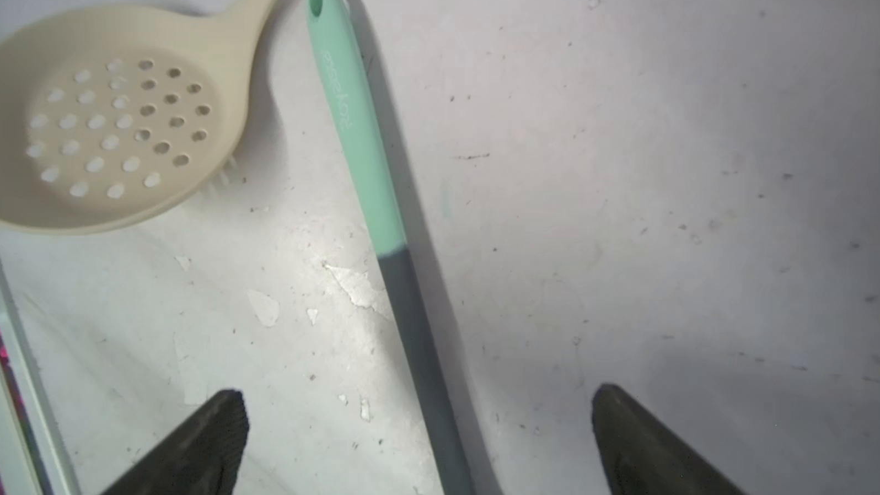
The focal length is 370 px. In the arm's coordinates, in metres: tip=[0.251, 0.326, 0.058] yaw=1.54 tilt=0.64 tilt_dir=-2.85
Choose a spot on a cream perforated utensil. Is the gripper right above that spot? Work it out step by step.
Cream perforated utensil: pixel (90, 122)
Spot straight below the gripper: (442, 360)
Gap right in the picture ≈ -0.143 m
Gap up in the picture ≈ 0.086 m
Picture right, in the arm's axes = (cos(yaw), sin(yaw)) = (cos(1.54), sin(1.54)) = (0.031, 1.000)
Picture up, in the arm's axes = (-sin(yaw), cos(yaw)) = (-1.000, 0.031)
Move = gap right × picture right + gap up × picture up = -0.143 × (0.031, 1.000) + 0.086 × (-1.000, 0.031) = (-0.090, -0.140) m
Goal = tip + move = (0.251, 0.326) + (-0.090, -0.140) = (0.161, 0.186) m
Length of the move = √((-0.090)² + (-0.140)²) = 0.166 m
Lined up (within 0.02 m)? 0.166 ≥ 0.02, so no
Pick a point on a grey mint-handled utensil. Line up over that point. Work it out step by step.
Grey mint-handled utensil: pixel (337, 50)
Spot straight below the gripper: (442, 360)
Gap right in the picture ≈ -0.040 m
Gap up in the picture ≈ 0.113 m
Picture right, in the arm's axes = (cos(yaw), sin(yaw)) = (cos(1.54), sin(1.54)) = (0.031, 1.000)
Picture up, in the arm's axes = (-sin(yaw), cos(yaw)) = (-1.000, 0.031)
Move = gap right × picture right + gap up × picture up = -0.040 × (0.031, 1.000) + 0.113 × (-1.000, 0.031) = (-0.114, -0.036) m
Goal = tip + move = (0.251, 0.326) + (-0.114, -0.036) = (0.137, 0.290) m
Length of the move = √((-0.114)² + (-0.036)²) = 0.120 m
Already lined up (within 0.02 m)? 0.120 ≥ 0.02, so no
